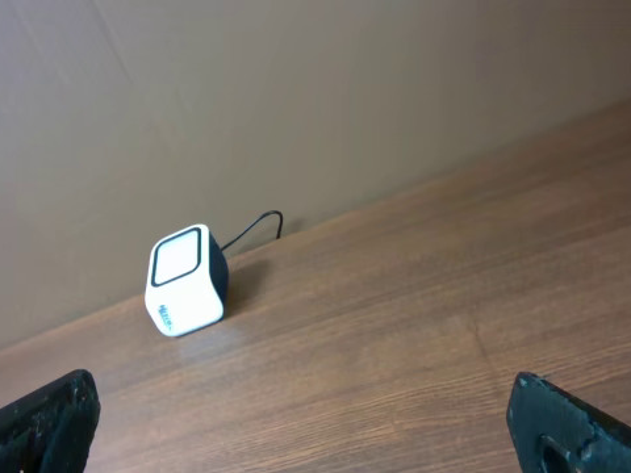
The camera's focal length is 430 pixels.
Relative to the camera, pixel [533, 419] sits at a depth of 86 millimeters.
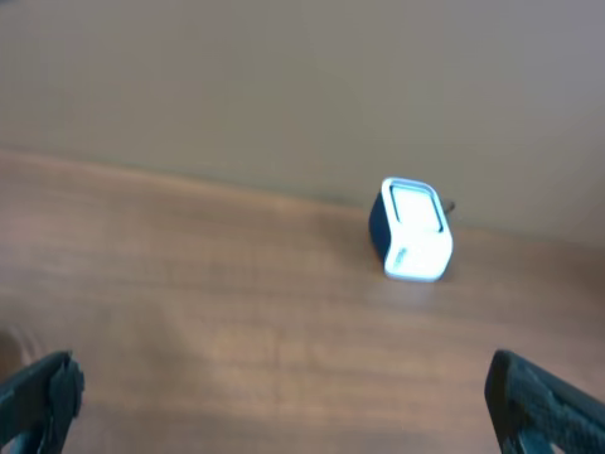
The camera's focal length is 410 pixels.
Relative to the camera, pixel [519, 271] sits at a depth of 645 millimeters.
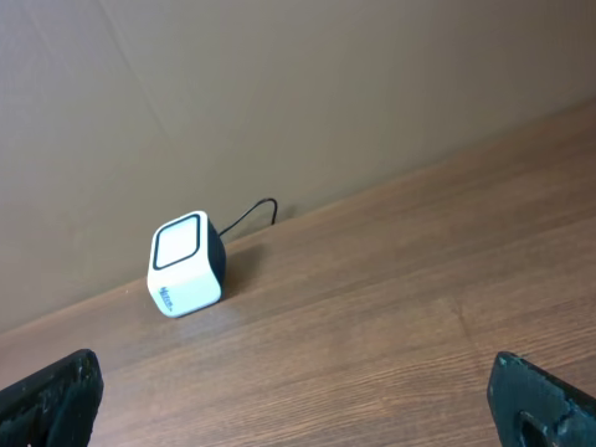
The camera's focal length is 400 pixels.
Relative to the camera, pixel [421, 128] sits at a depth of 605 millimeters.
